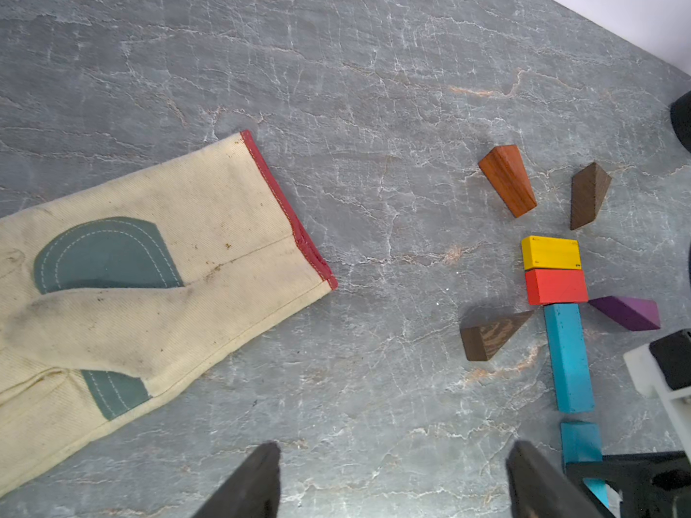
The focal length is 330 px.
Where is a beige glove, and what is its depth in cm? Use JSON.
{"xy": [43, 365], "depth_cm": 18.1}
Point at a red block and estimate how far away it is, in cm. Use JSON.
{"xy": [553, 287], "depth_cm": 30.6}
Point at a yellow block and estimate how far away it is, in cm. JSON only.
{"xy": [547, 252], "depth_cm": 31.3}
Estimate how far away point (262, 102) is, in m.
0.268
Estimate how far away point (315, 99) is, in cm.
28.4
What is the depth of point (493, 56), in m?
0.369
